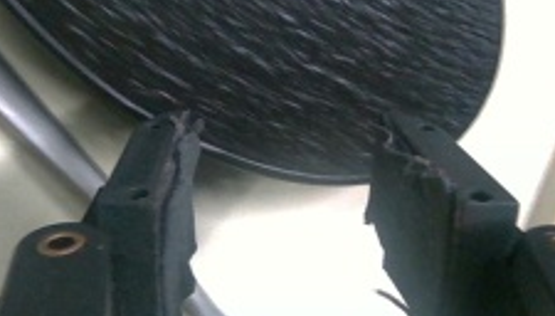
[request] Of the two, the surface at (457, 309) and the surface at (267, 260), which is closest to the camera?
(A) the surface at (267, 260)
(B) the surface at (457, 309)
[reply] (B) the surface at (457, 309)
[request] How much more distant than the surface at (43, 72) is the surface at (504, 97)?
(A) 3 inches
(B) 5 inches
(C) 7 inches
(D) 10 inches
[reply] (B) 5 inches
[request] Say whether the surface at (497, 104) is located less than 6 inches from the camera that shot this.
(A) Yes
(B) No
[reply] (B) No
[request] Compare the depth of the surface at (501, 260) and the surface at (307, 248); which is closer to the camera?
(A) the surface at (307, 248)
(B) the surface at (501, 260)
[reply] (B) the surface at (501, 260)
